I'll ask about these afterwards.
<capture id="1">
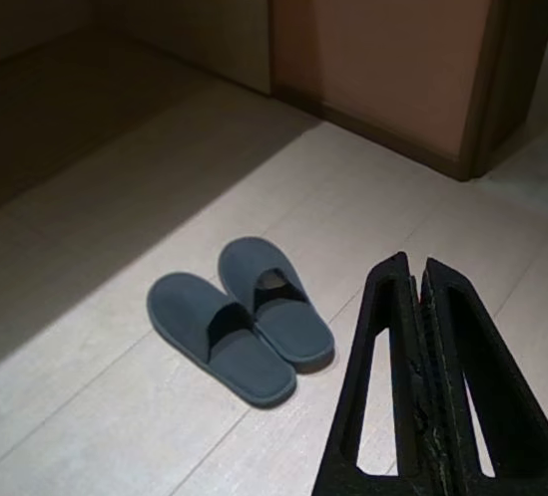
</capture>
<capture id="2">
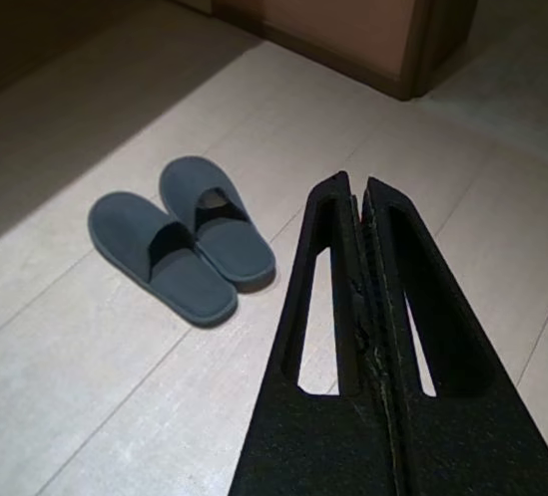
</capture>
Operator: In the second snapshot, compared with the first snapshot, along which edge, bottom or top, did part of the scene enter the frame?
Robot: bottom
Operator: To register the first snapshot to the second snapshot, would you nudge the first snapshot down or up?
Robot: up
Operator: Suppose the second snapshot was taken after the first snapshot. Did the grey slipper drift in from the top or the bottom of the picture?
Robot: the bottom
